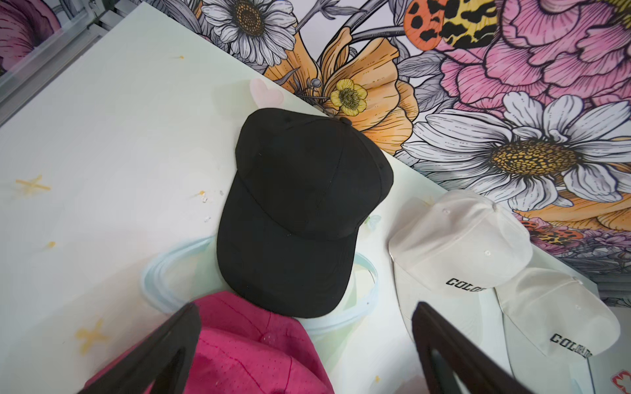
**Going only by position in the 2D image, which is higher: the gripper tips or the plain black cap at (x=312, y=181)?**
The plain black cap at (x=312, y=181)

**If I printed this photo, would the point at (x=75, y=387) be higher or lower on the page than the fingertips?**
Lower

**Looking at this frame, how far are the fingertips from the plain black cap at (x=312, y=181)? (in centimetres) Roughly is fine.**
Approximately 14 cm

